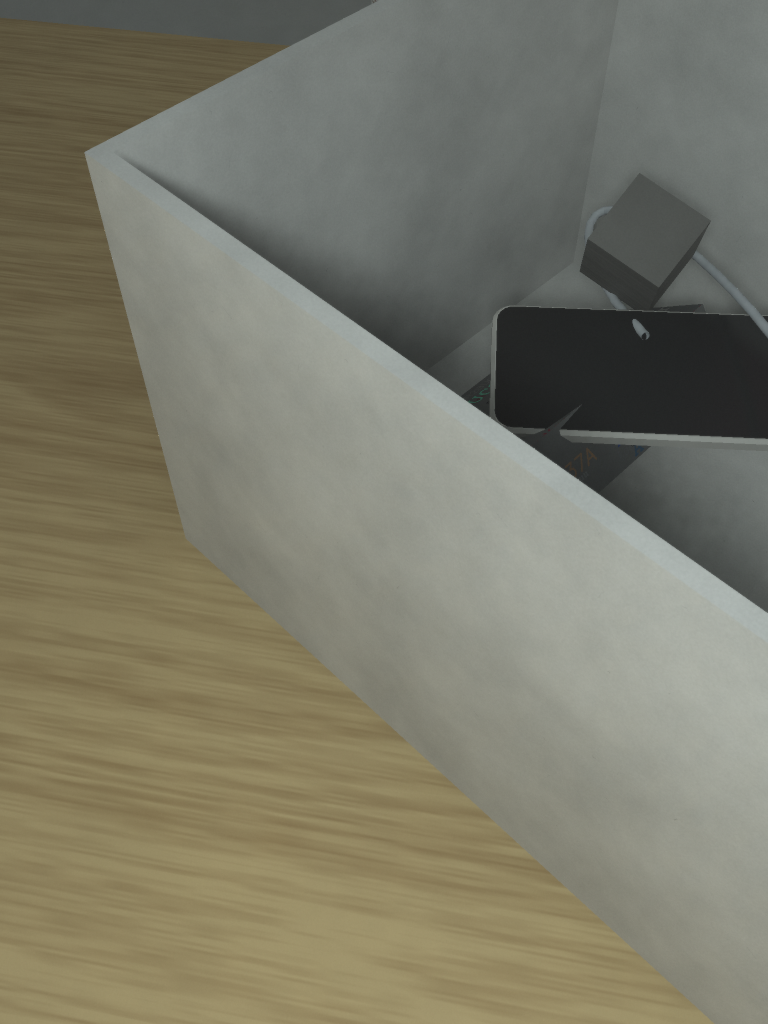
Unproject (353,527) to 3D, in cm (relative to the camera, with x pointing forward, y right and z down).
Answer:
(37.4, -1.1, 0.5)

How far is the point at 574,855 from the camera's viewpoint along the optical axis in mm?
401

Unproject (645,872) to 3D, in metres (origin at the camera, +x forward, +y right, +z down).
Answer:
(0.364, 0.089, 0.122)

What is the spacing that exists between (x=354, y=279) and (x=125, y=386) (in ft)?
0.545

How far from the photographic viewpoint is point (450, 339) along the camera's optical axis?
0.595 metres

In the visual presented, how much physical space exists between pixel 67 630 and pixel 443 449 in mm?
270

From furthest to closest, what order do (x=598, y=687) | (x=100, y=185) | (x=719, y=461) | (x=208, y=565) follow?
(x=719, y=461) > (x=208, y=565) > (x=100, y=185) > (x=598, y=687)

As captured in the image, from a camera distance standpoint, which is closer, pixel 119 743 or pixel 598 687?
pixel 598 687

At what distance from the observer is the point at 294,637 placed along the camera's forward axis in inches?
19.53

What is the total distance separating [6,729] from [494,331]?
0.915ft

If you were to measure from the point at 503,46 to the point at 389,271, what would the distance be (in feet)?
0.363

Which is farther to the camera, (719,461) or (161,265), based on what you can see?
(719,461)

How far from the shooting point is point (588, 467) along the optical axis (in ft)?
1.541

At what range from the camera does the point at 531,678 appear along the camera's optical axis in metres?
0.341

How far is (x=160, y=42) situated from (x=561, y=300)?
397 mm

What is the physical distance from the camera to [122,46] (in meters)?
0.803

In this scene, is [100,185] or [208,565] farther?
[208,565]

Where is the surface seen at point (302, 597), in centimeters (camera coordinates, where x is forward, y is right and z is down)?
(45.5, -3.5, 3.6)

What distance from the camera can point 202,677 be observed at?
48.5 centimetres

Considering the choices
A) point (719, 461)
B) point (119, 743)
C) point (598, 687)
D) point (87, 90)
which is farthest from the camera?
point (87, 90)

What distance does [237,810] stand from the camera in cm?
44.7

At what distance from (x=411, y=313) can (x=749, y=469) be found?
0.191m

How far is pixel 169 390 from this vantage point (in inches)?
16.81
